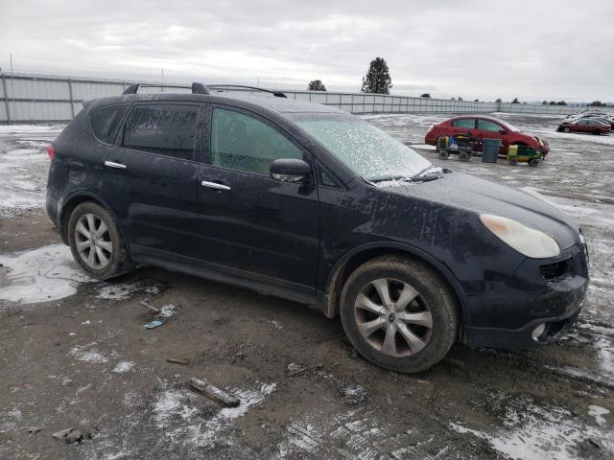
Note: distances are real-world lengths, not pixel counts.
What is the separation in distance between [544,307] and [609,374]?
89cm

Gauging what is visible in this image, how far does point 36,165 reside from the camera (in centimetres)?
1111

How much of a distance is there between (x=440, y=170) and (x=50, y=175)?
3740 millimetres

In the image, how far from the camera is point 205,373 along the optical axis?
123 inches

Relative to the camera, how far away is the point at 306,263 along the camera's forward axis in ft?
11.2

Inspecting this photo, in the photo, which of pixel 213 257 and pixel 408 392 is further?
pixel 213 257

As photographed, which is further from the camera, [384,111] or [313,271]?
[384,111]

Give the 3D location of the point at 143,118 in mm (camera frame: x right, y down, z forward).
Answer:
(-1442, -985, 4250)

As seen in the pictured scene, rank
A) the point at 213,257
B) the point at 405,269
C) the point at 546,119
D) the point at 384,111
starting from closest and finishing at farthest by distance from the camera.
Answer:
the point at 405,269
the point at 213,257
the point at 384,111
the point at 546,119

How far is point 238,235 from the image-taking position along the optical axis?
366 centimetres

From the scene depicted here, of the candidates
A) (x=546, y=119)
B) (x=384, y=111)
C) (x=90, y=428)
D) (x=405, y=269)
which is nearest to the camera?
(x=90, y=428)

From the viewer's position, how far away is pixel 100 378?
9.94 ft

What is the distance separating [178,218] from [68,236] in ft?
4.86

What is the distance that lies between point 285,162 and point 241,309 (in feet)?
4.79

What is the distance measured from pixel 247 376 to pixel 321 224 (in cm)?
111

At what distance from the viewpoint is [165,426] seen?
260 cm

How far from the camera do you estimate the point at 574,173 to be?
13680mm

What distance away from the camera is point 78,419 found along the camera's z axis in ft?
8.63

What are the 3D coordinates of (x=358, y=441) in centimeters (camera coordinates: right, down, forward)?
(27, 111, 254)

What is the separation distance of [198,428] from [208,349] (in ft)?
2.88

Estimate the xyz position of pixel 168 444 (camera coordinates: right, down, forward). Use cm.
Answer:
(-71, 110, 247)

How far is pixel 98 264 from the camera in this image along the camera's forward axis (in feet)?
14.9

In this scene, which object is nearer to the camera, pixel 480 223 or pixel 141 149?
pixel 480 223
